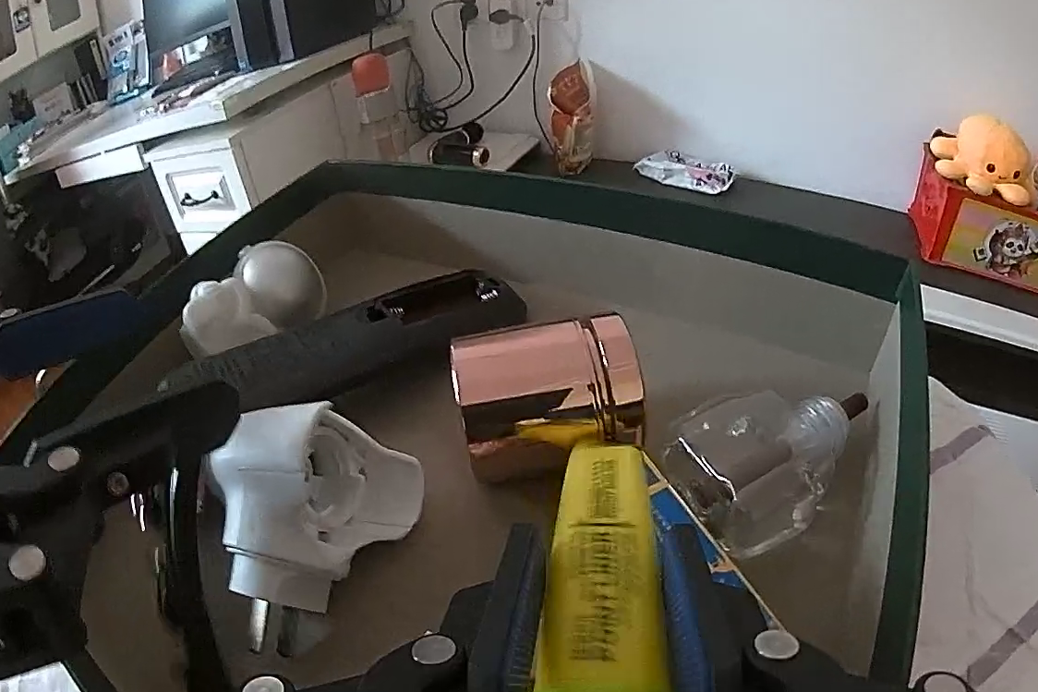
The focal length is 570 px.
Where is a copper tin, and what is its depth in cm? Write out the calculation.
Location: (535, 390)
Edge pixels: (461, 413), (642, 380)
Span in the image = sqrt((642 - 461)**2 + (413 - 380)**2) = 184 px
Physical span ~ 5.1 cm
Distance = focal length * physical span / span in the image = 570 * 5.1 / 184 = 15.8 cm
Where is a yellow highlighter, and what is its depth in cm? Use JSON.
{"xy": [601, 690], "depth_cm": 8.3}
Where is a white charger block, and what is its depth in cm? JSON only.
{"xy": [314, 491], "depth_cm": 13.0}
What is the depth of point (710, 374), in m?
0.214
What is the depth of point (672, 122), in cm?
104.6
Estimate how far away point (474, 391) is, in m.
0.152
